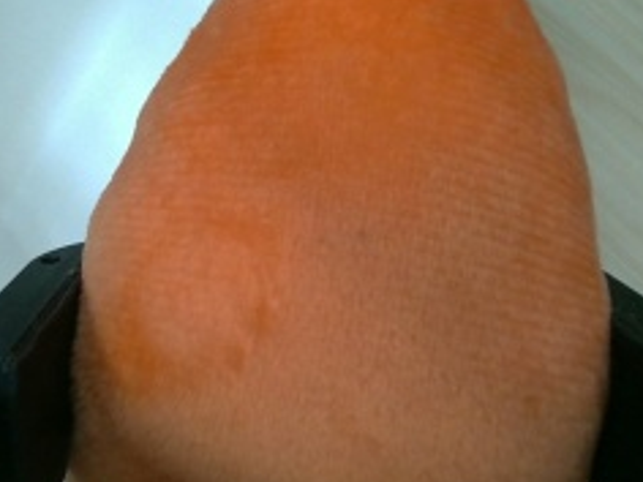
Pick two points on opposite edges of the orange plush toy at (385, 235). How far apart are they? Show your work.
Real span: about 6.4 cm
Edge pixels: (91, 235), (595, 235)
Span in the image = 595 - 91 = 504 px
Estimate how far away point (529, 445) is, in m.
0.066
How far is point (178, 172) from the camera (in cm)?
7.3
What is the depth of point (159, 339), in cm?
7.0
